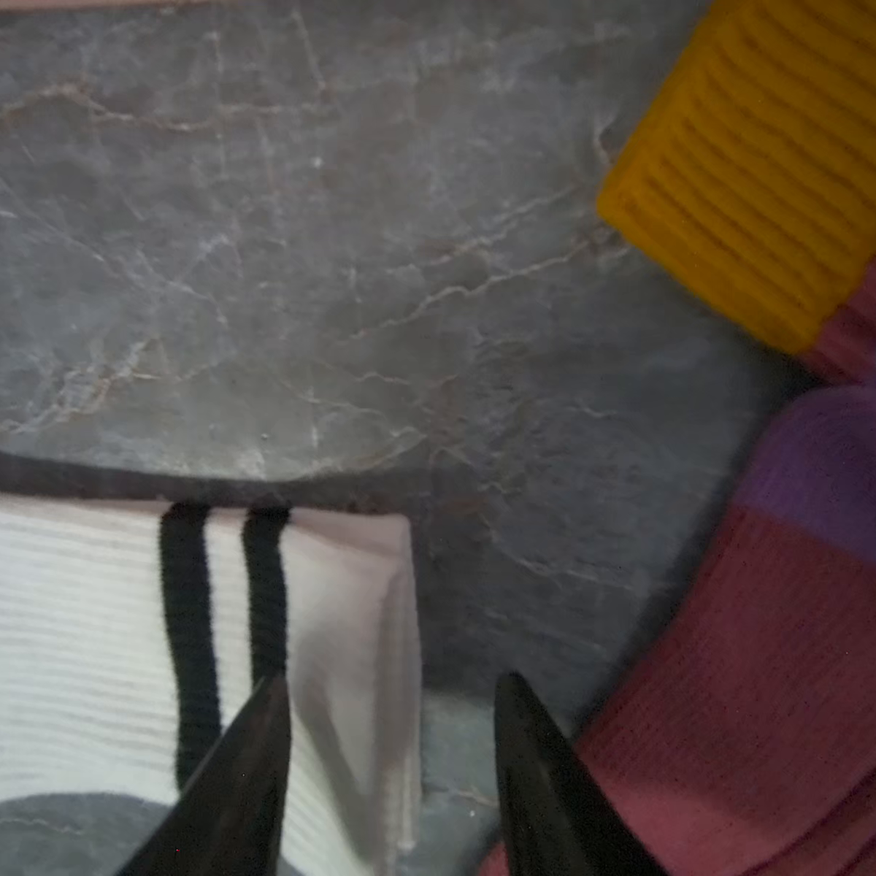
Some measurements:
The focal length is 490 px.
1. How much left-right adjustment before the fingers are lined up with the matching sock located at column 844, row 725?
right: 8.3 cm
